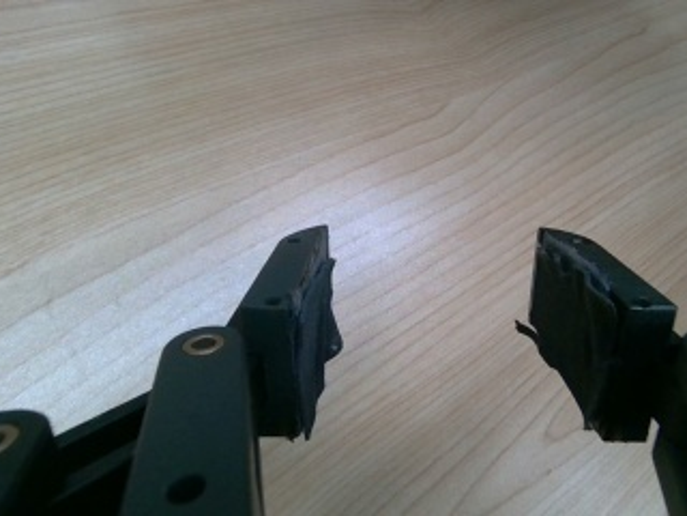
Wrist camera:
Please compare the point at 67,35 and the point at 630,332 and say which is nearer to the camera.
=> the point at 630,332
Please compare the point at 589,26 and the point at 355,353 and say which is nearer to the camera.
=> the point at 355,353
Please compare the point at 673,379 and the point at 209,78 and say which is nearer to the camera.
=> the point at 673,379
Quick one: depth of the point at 22,428, in metres?
=> approximately 0.059 m
Find the real distance, not the image one, between the point at 22,428 and the point at 589,26. [metres]
=> approximately 0.291 m
Estimate, in the real 3D scene, the distance from the point at 209,78 to the point at 67,35. [metres]
=> approximately 0.048 m
Between the point at 630,332 and the point at 673,379, what's the distance, in metres?
=> approximately 0.010 m
